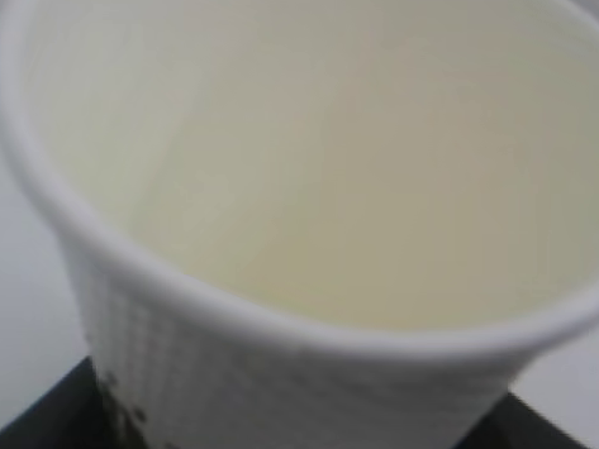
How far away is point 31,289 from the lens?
0.751ft

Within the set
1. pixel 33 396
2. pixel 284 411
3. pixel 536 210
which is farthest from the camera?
pixel 33 396

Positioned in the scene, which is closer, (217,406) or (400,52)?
(217,406)

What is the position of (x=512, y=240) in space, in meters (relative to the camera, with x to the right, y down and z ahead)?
(0.033, 0.003, 0.100)

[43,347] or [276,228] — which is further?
[43,347]

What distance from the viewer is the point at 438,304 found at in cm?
11.7

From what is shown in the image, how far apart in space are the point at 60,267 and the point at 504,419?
19.4 cm

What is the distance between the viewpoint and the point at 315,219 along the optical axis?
0.14 metres

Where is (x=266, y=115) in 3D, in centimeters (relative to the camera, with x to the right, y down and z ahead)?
(-0.7, -2.2, 12.7)

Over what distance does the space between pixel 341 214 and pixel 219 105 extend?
0.04 meters

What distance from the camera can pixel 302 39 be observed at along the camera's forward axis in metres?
0.12

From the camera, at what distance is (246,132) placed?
0.418ft

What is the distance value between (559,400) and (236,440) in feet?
0.70

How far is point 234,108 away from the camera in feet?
0.41

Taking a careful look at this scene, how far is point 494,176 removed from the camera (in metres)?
0.10

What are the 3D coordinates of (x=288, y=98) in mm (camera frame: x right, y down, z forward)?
(-2, -25, 125)

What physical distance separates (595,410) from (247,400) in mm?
231

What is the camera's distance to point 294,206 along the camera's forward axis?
0.14 m

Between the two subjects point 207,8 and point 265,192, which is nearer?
point 207,8

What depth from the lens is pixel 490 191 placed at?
10.5cm

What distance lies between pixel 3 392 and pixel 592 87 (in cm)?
18.5

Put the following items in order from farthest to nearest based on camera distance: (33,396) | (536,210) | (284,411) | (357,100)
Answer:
(33,396) > (357,100) > (536,210) > (284,411)
